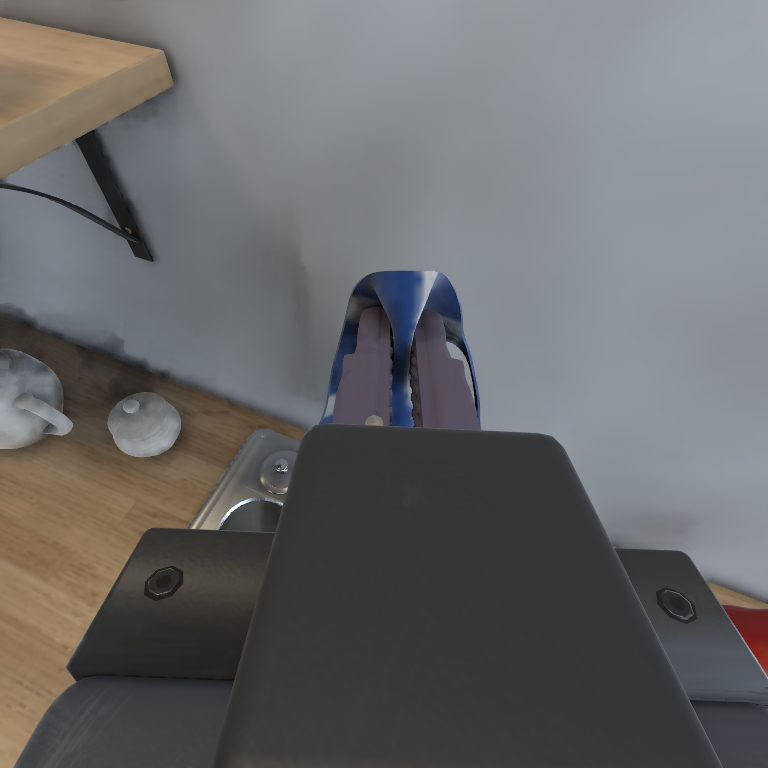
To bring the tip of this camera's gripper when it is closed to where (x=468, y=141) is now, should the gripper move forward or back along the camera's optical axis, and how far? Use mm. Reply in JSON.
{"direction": "forward", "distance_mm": 101}

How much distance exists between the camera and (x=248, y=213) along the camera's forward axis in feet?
1.249

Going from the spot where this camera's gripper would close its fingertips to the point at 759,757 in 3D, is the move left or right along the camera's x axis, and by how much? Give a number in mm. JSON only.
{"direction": "right", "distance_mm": 31}

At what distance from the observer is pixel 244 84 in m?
0.294

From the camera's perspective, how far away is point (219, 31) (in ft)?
0.900

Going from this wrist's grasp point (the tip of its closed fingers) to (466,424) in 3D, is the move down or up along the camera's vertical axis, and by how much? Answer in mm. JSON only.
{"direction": "down", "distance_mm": 31}

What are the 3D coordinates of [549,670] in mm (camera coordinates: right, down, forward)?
(11, 20, 29)

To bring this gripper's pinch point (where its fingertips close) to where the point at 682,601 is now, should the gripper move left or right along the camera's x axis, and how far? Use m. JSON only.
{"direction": "right", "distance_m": 0.033}

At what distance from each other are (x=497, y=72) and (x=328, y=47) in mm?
103

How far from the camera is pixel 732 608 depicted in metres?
0.407

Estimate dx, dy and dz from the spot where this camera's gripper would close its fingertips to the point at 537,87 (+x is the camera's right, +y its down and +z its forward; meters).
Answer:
(0.077, -0.140, 0.067)

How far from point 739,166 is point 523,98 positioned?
119 mm

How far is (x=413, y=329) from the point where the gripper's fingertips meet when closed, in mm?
31

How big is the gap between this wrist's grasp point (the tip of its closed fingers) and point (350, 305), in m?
0.021

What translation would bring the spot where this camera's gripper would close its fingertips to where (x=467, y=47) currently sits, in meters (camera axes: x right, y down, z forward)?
(0.039, -0.160, 0.066)

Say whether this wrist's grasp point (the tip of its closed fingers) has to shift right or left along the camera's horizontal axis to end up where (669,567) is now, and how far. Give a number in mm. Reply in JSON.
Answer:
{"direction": "right", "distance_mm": 34}

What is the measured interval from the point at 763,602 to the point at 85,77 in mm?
862

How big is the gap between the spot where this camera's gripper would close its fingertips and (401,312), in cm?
3.4

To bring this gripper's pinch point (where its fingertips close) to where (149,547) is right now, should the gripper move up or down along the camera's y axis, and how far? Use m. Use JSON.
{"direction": "down", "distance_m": 0.044}

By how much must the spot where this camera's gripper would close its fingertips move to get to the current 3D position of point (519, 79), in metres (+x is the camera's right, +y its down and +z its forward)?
(0.068, -0.144, 0.068)
